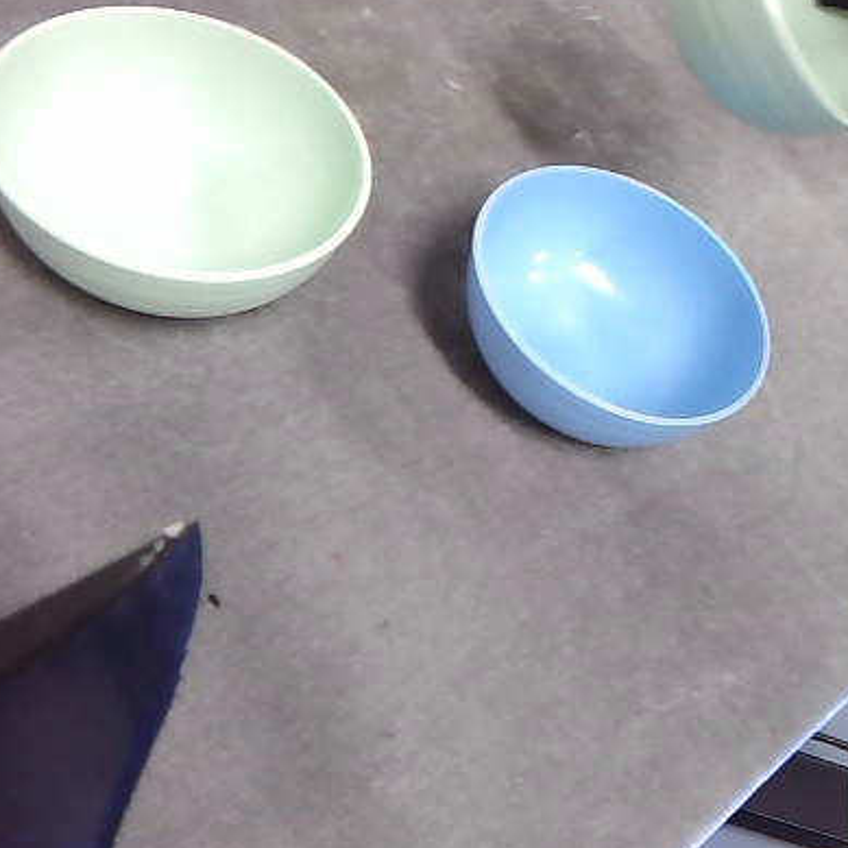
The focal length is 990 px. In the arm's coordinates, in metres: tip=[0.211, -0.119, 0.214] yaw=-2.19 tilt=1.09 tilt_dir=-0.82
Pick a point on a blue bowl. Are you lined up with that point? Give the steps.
Blue bowl: pixel (620, 299)
Where the gripper would land if it went straight down: below the image
Error right in the image ~ 0.117 m
Error up in the image ~ 0.258 m
Image right, in the arm's axes = (cos(yaw), sin(yaw)) = (cos(-2.19), sin(-2.19)) = (-0.580, -0.814)
Image up, in the arm's axes = (-sin(yaw), cos(yaw)) = (0.814, -0.580)
Move = error right * image right + error up * image up = 0.117 * (-0.580, -0.814) + 0.258 * (0.814, -0.580) = (0.142, -0.245) m
Target = tip + move = (0.211, -0.119) + (0.142, -0.245) = (0.353, -0.364) m
Length of the move = sqrt(0.142**2 + (-0.245)**2) = 0.283 m
Lined up (within 0.02 m)? 0.283 >= 0.02, so no
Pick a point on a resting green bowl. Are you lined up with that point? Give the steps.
Resting green bowl: pixel (173, 155)
Where the gripper would land if it went straight down: below the image
Error right in the image ~ -0.090 m
Error up in the image ~ 0.266 m
Image right, in the arm's axes = (cos(yaw), sin(yaw)) = (cos(-2.19), sin(-2.19)) = (-0.580, -0.814)
Image up, in the arm's axes = (-sin(yaw), cos(yaw)) = (0.814, -0.580)
Move = error right * image right + error up * image up = -0.090 * (-0.580, -0.814) + 0.266 * (0.814, -0.580) = (0.269, -0.081) m
Target = tip + move = (0.211, -0.119) + (0.269, -0.081) = (0.480, -0.200) m
Length of the move = sqrt(0.269**2 + (-0.081)**2) = 0.281 m
Lined up (within 0.02 m)? 0.281 >= 0.02, so no
